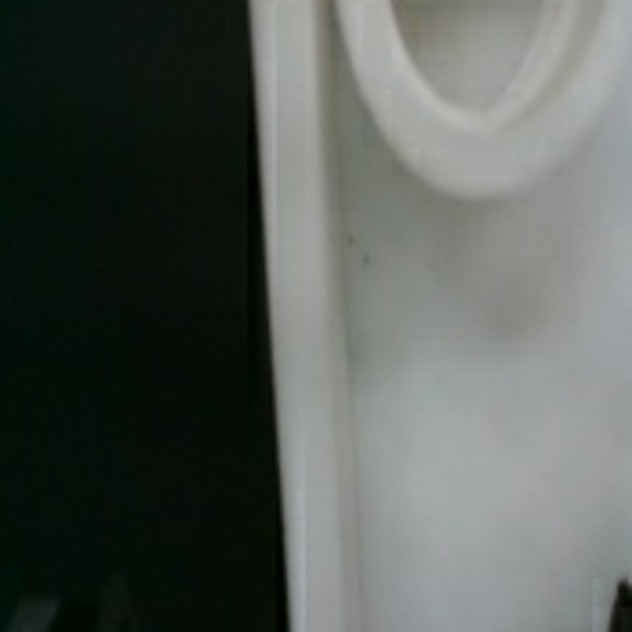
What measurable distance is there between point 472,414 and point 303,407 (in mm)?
35

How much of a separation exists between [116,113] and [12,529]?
5.2cm

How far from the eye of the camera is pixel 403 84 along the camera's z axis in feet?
0.200

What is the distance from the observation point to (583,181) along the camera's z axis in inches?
3.22

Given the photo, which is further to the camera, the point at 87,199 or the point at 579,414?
the point at 87,199

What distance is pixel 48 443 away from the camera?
0.367 ft

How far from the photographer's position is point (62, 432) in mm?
111

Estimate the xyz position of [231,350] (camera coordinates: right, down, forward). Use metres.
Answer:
(-0.016, 0.004, 0.105)

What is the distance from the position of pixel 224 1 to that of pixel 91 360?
0.047 m

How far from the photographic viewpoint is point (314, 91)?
61mm

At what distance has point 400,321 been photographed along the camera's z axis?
0.287 feet

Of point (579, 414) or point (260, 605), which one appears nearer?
point (579, 414)

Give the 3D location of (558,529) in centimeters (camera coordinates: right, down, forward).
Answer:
(3.8, 1.9, 8.7)

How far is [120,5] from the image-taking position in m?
0.092

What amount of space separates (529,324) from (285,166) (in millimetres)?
44

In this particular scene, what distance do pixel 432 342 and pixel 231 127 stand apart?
3.8 cm

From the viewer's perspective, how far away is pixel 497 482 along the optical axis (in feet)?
0.288

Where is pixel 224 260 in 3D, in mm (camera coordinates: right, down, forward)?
(-17, -6, 104)

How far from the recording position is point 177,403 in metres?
0.108

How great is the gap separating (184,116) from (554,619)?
76 mm
